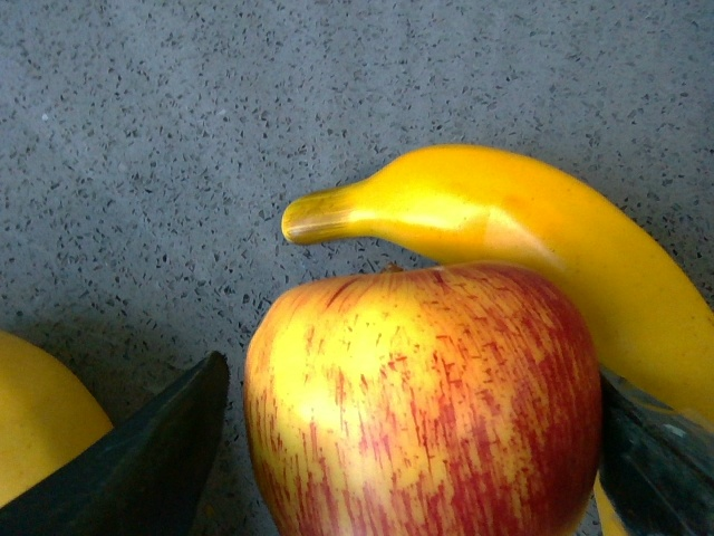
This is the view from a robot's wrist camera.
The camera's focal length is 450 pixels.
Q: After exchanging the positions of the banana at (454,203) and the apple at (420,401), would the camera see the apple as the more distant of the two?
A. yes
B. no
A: A
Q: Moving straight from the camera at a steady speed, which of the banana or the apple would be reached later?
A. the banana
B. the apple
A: A
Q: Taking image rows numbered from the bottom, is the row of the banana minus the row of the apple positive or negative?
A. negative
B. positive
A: B
